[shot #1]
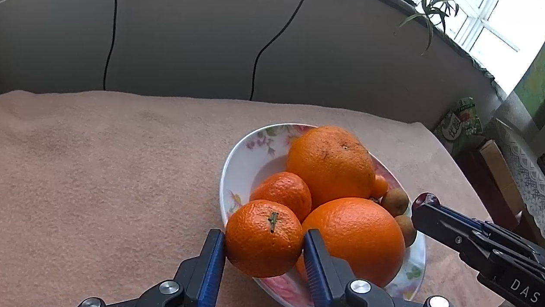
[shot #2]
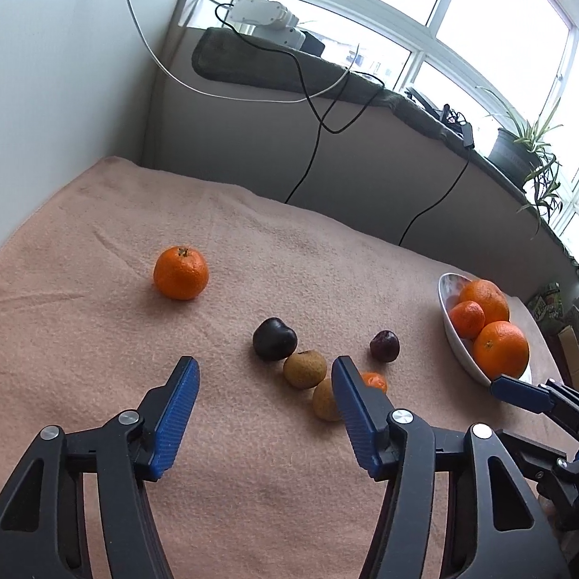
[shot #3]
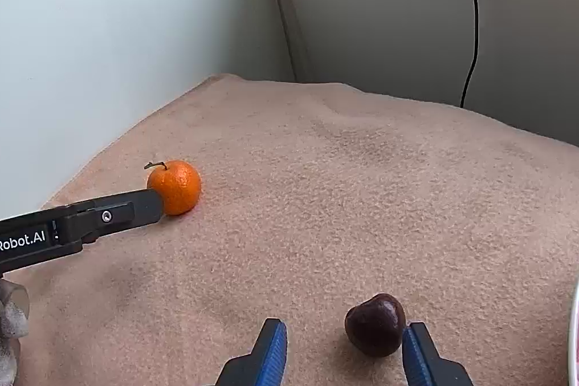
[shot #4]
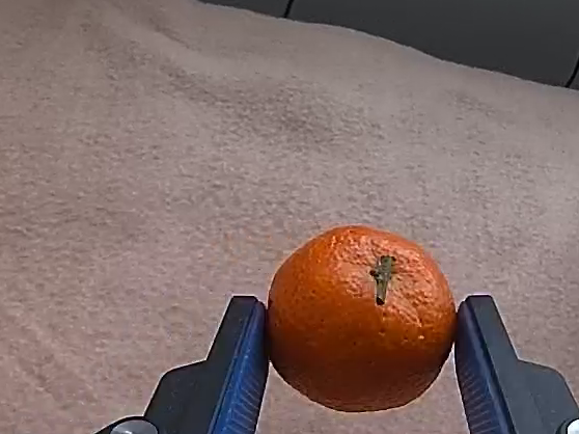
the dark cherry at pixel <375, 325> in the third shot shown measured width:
2.4 centimeters
